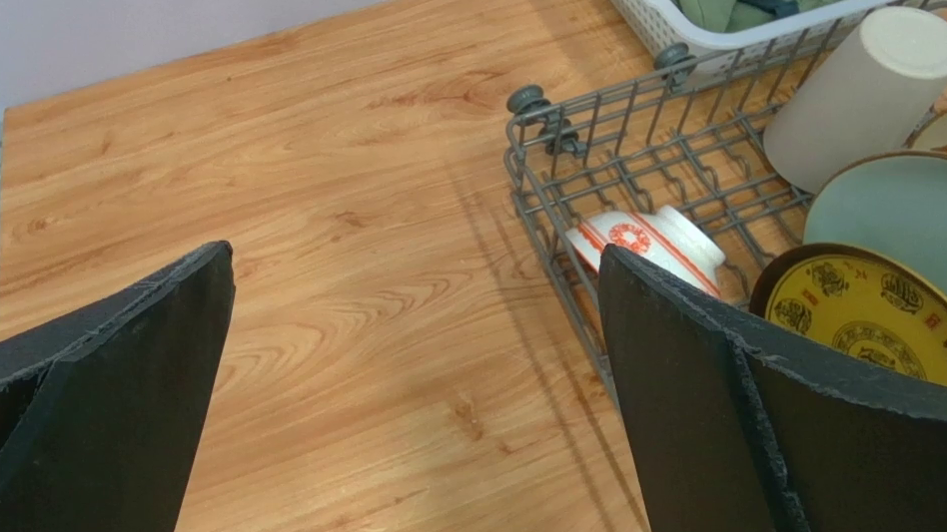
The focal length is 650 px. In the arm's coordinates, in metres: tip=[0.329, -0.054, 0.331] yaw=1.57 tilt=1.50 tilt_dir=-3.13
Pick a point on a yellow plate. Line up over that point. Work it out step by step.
Yellow plate: at (836, 293)
Spot straight below the gripper: (463, 508)
Gap right in the image ≈ 0.230 m
Gap up in the image ≈ 0.102 m
Image right, in the arm's axes = (cos(yaw), sin(yaw)) = (cos(1.57), sin(1.57)) = (0.001, 1.000)
Image up, in the arm's axes = (-sin(yaw), cos(yaw)) = (-1.000, 0.001)
Move = gap right × image right + gap up × image up = 0.230 × (0.001, 1.000) + 0.102 × (-1.000, 0.001) = (-0.102, 0.230) m
Goal = tip + move = (0.329, -0.054) + (-0.102, 0.230) = (0.227, 0.176) m
Length of the move = √((-0.102)² + 0.230²) = 0.252 m
Lined up before the move (within 0.02 m)? 0.252 ≥ 0.02, so no
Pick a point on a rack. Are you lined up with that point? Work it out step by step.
Rack: at (641, 147)
Spot straight below the gripper: (463, 508)
Gap right in the image ≈ 0.160 m
Gap up in the image ≈ 0.275 m
Image right, in the arm's axes = (cos(yaw), sin(yaw)) = (cos(1.57), sin(1.57)) = (0.001, 1.000)
Image up, in the arm's axes = (-sin(yaw), cos(yaw)) = (-1.000, 0.001)
Move = gap right × image right + gap up × image up = 0.160 × (0.001, 1.000) + 0.275 × (-1.000, 0.001) = (-0.275, 0.160) m
Goal = tip + move = (0.329, -0.054) + (-0.275, 0.160) = (0.054, 0.106) m
Length of the move = √((-0.275)² + 0.160²) = 0.318 m
Lined up (within 0.02 m)? 0.318 ≥ 0.02, so no
